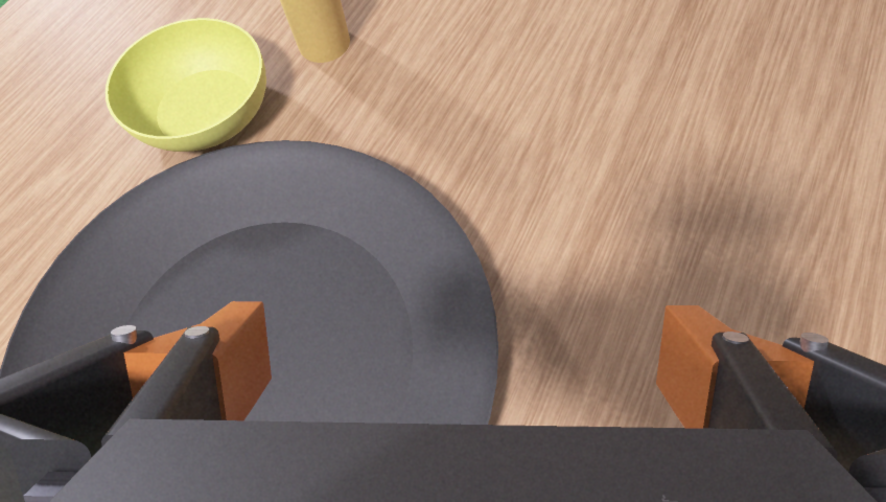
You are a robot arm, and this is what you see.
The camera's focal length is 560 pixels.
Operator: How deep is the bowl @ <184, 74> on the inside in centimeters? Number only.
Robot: 2.9
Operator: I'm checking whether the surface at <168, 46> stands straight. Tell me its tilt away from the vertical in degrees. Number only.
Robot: 18
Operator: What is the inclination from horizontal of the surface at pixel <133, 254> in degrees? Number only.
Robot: 23
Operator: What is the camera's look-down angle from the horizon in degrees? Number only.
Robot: 64
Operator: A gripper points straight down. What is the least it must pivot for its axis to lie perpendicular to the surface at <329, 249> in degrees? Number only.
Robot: 0
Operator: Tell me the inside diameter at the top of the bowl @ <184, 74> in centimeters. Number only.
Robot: 9.3
